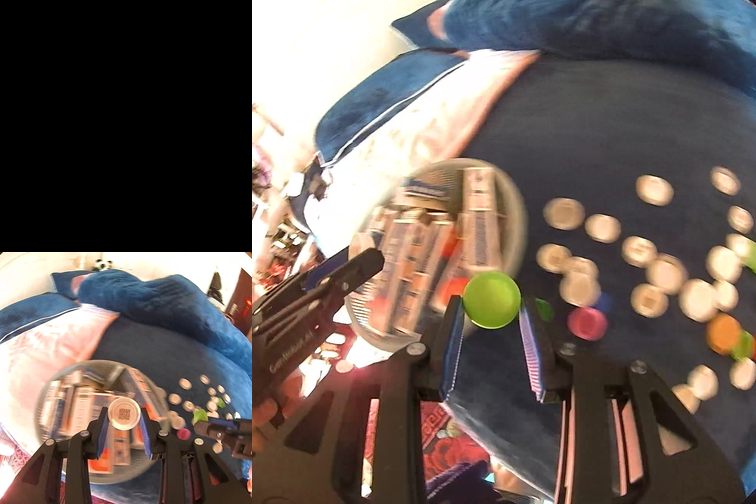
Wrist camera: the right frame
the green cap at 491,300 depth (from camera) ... 124 mm
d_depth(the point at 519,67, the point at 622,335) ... 304 mm
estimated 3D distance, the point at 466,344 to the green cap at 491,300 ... 165 mm
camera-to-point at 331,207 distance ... 527 mm
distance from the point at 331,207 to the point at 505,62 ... 672 mm
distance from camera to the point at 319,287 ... 109 mm
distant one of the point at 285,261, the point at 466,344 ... The point at 285,261
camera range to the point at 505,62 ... 560 mm
